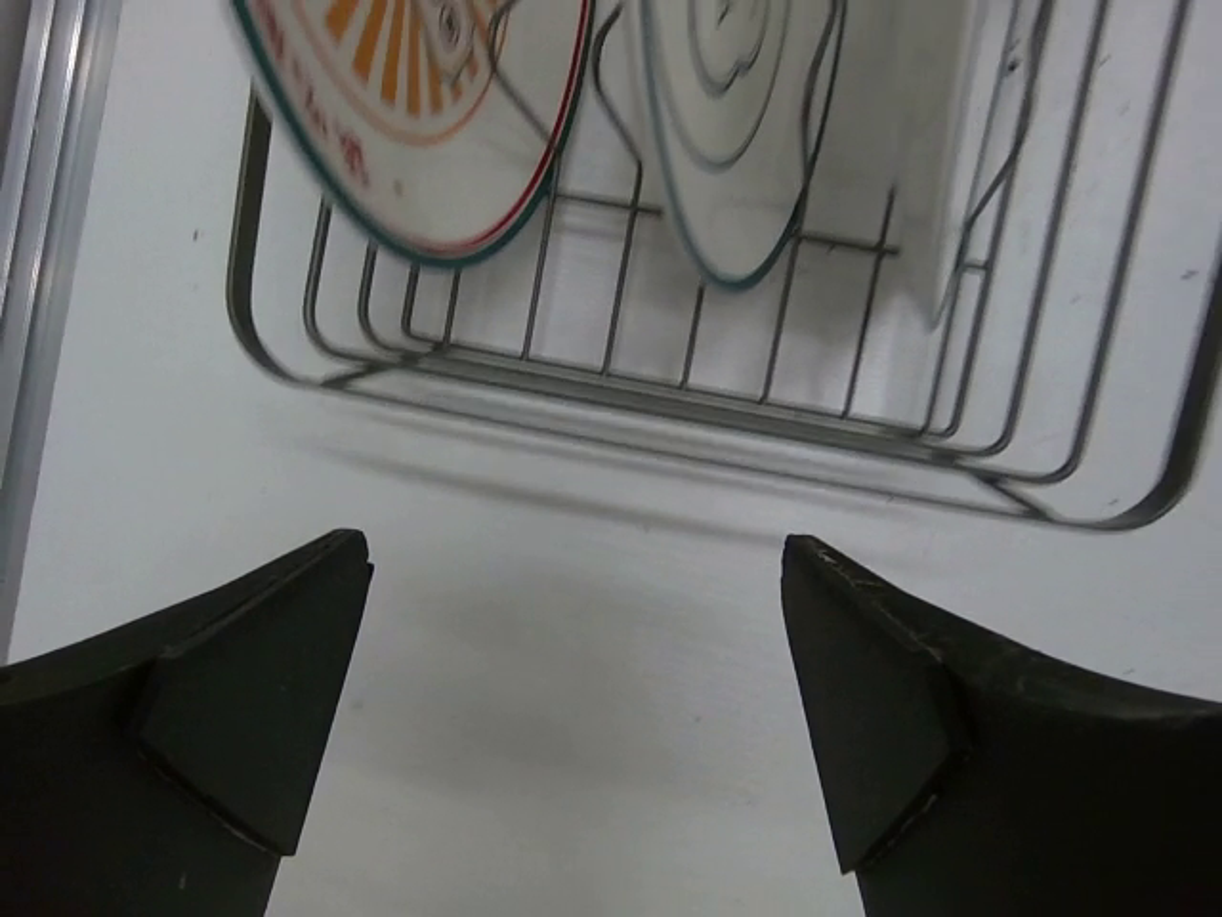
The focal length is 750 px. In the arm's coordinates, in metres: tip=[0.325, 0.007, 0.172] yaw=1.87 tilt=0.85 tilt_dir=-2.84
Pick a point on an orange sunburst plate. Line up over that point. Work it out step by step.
Orange sunburst plate: at (411, 132)
Spot straight below the gripper: (587, 495)
Gap right in the picture ≈ -0.049 m
Gap up in the picture ≈ 0.109 m
Picture right, in the arm's axes = (cos(yaw), sin(yaw)) = (cos(1.87), sin(1.87)) = (-0.295, 0.956)
Picture up, in the arm's axes = (-sin(yaw), cos(yaw)) = (-0.956, -0.295)
Move = gap right × picture right + gap up × picture up = -0.049 × (-0.295, 0.956) + 0.109 × (-0.956, -0.295) = (-0.090, -0.079) m
Target = tip + move = (0.325, 0.007) + (-0.090, -0.079) = (0.235, -0.072) m
Distance to move = √((-0.090)² + (-0.079)²) = 0.120 m
Lined up before the move (within 0.02 m)? 0.120 ≥ 0.02, so no
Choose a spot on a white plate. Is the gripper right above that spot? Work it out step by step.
White plate: at (736, 153)
Spot straight below the gripper: (587, 495)
Gap right in the picture ≈ 0.048 m
Gap up in the picture ≈ 0.113 m
Picture right, in the arm's axes = (cos(yaw), sin(yaw)) = (cos(1.87), sin(1.87)) = (-0.295, 0.956)
Picture up, in the arm's axes = (-sin(yaw), cos(yaw)) = (-0.956, -0.295)
Move = gap right × picture right + gap up × picture up = 0.048 × (-0.295, 0.956) + 0.113 × (-0.956, -0.295) = (-0.122, 0.013) m
Target = tip + move = (0.325, 0.007) + (-0.122, 0.013) = (0.203, 0.020) m
Distance to move = √((-0.122)² + 0.013²) = 0.123 m
Lined up (within 0.02 m)? 0.123 ≥ 0.02, so no
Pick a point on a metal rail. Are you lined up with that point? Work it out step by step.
Metal rail: at (39, 287)
Spot straight below the gripper: (587, 495)
Gap right in the picture ≈ -0.234 m
Gap up in the picture ≈ 0.087 m
Picture right, in the arm's axes = (cos(yaw), sin(yaw)) = (cos(1.87), sin(1.87)) = (-0.295, 0.956)
Picture up, in the arm's axes = (-sin(yaw), cos(yaw)) = (-0.956, -0.295)
Move = gap right × picture right + gap up × picture up = -0.234 × (-0.295, 0.956) + 0.087 × (-0.956, -0.295) = (-0.014, -0.249) m
Target = tip + move = (0.325, 0.007) + (-0.014, -0.249) = (0.311, -0.242) m
Distance to move = √((-0.014)² + (-0.249)²) = 0.249 m
Lined up (within 0.02 m)? 0.249 ≥ 0.02, so no
